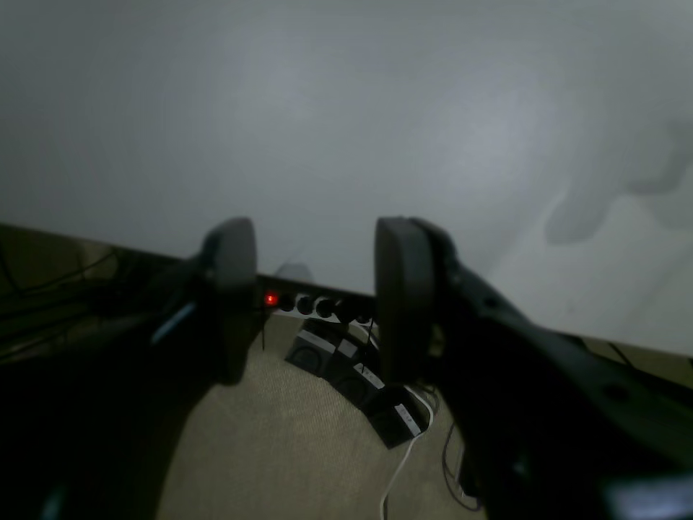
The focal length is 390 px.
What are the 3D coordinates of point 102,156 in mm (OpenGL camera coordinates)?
(-110, 46, -169)

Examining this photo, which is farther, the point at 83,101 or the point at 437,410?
the point at 437,410

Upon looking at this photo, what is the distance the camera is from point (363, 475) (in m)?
0.950

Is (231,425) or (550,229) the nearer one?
(550,229)

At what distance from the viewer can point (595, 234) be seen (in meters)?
0.176

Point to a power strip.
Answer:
(311, 305)

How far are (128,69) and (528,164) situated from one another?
0.182m

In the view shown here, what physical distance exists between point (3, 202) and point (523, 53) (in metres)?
0.238

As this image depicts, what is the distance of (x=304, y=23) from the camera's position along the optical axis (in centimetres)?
17.2

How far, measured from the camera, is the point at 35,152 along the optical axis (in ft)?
0.547

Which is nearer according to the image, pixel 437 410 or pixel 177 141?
pixel 177 141

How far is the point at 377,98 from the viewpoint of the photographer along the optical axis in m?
0.173

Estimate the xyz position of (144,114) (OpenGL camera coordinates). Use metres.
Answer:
(-0.090, 0.065, -0.170)

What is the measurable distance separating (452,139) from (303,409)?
2.933ft

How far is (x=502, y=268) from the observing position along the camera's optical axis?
6.90 inches

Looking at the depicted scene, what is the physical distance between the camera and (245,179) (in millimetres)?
172

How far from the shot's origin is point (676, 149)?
17.6 centimetres

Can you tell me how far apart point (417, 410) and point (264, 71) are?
871 mm
